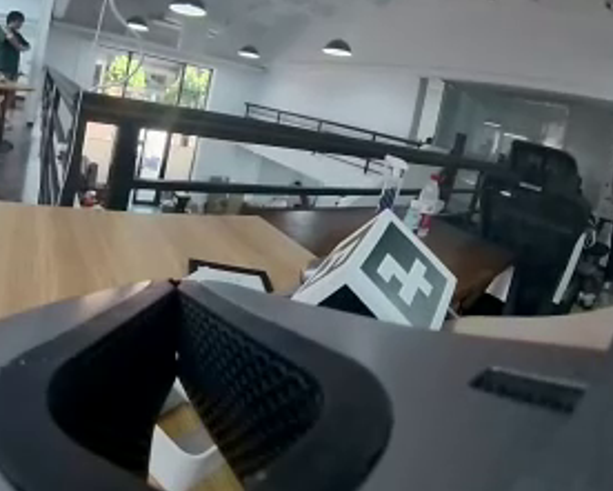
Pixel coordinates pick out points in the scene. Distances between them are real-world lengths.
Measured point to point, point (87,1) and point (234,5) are 2.71m apart.
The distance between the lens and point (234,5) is 4.90m.
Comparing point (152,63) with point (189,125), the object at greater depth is point (152,63).
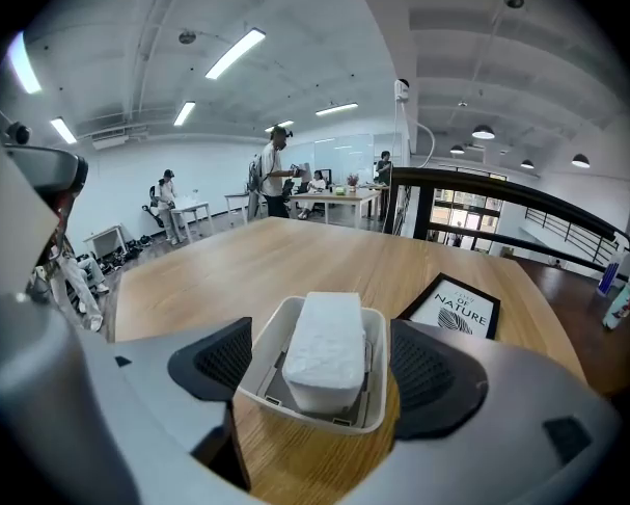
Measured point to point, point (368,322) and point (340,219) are 3.77m apart.
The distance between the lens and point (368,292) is 0.30m.
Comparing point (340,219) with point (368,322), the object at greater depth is point (340,219).
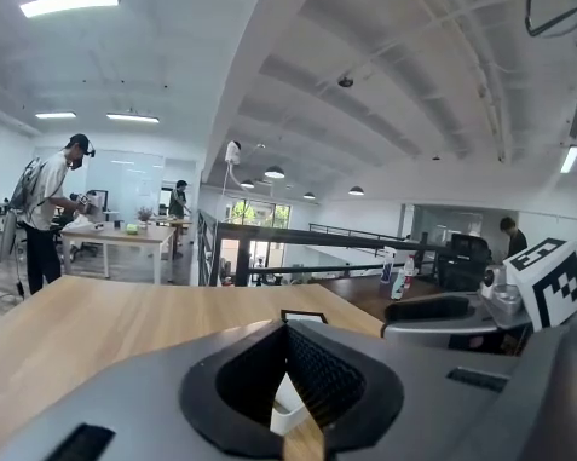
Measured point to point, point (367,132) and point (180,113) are 4.87m apart.
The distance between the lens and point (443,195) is 4.35m.
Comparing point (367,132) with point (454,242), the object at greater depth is point (367,132).
